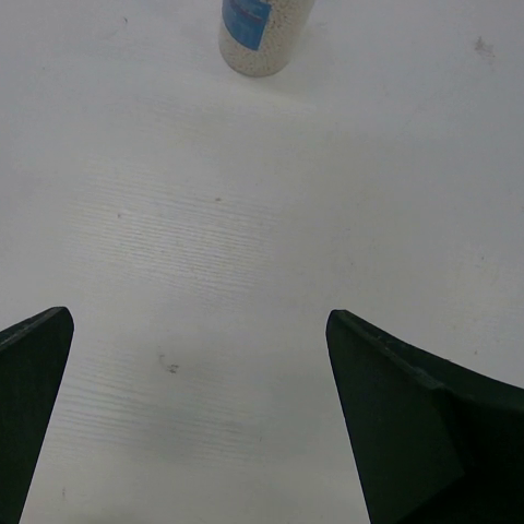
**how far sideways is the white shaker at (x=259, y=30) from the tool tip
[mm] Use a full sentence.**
The lateral offset of the white shaker at (x=259, y=30) from the gripper fingertips is 32 millimeters to the right.

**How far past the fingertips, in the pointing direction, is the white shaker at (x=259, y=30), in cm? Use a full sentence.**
The forward offset of the white shaker at (x=259, y=30) from the gripper's fingertips along the tool axis is 20.8 centimeters.

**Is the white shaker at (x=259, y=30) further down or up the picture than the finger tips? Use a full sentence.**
In the picture, the white shaker at (x=259, y=30) appears further up.

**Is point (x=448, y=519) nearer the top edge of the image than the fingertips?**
No.

